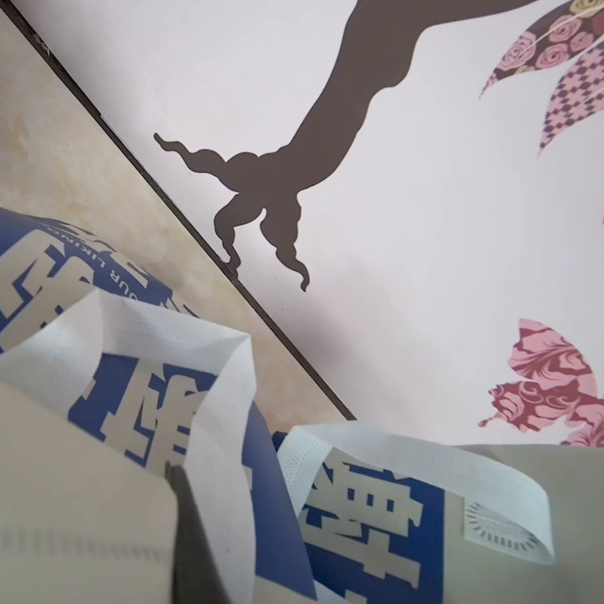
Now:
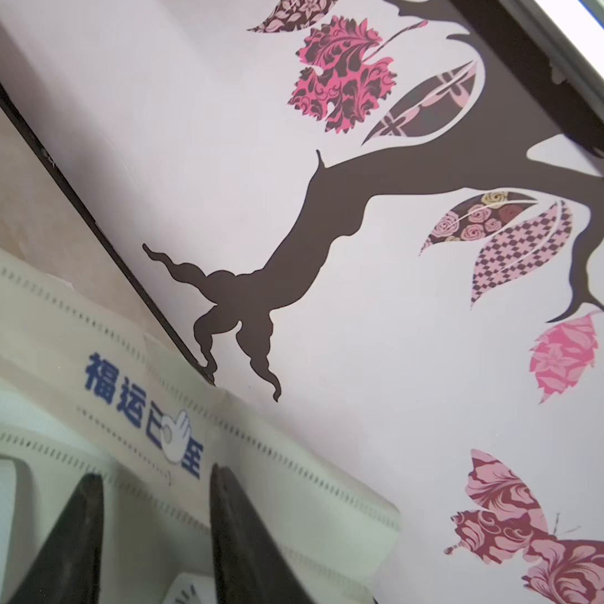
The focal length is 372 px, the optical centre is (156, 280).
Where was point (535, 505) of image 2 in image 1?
[587, 370]
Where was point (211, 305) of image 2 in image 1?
[232, 194]
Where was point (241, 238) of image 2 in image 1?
[264, 109]
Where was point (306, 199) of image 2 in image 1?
[342, 45]
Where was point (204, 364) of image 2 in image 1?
[226, 260]
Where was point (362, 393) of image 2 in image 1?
[400, 273]
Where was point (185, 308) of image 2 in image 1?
[204, 200]
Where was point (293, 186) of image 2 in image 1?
[327, 32]
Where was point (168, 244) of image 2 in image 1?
[182, 129]
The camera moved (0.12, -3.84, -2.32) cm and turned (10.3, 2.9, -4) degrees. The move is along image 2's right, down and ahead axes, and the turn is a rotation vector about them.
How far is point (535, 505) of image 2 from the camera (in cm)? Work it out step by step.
In image 1: (587, 370)
Lens distortion: small, but non-square pixels can throw off triangulation
Estimated depth: about 36.0 cm
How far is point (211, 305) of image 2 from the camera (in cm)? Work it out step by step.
In image 1: (232, 194)
Lens distortion: small, but non-square pixels can throw off triangulation
Estimated depth: about 48.3 cm
